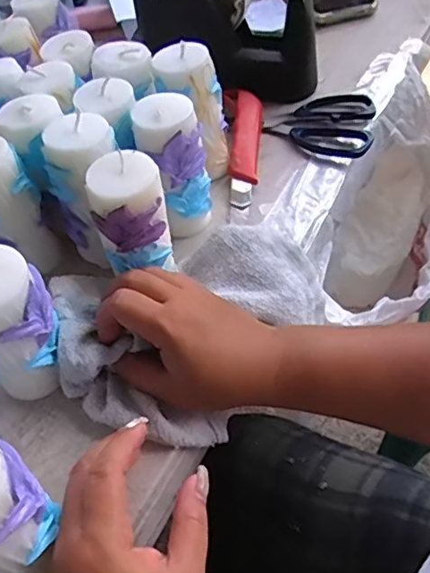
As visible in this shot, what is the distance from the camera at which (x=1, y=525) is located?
0.253 meters

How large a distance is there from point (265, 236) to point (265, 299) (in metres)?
0.054

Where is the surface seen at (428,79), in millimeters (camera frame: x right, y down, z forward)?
(716, -693, 1864)

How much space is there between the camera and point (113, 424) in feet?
1.181

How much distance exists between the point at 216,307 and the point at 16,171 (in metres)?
0.176

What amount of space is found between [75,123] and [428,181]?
0.426 meters

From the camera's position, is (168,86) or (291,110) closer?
(168,86)

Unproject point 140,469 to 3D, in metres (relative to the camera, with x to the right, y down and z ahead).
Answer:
(-0.046, 0.114, 0.349)

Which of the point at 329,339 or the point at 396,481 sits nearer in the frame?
the point at 329,339

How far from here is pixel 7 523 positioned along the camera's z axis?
25.5 centimetres

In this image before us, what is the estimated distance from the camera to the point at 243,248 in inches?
16.72

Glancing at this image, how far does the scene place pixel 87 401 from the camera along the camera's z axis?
0.372m

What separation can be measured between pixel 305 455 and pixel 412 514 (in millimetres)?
104

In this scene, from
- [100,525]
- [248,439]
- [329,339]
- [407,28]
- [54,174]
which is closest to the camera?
[100,525]

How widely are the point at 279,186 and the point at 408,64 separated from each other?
0.231 meters

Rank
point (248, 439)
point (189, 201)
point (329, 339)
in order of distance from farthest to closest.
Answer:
point (248, 439) > point (189, 201) > point (329, 339)

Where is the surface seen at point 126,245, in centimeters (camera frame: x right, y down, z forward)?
(-6.0, -2.8, 38.0)

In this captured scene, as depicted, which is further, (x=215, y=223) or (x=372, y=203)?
(x=372, y=203)

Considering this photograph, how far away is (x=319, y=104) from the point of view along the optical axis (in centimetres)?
54.9

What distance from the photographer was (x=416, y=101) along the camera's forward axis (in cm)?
60.2

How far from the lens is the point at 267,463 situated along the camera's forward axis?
1.645 feet

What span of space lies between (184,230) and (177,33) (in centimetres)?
23.0

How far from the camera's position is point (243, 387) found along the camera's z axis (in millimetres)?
344
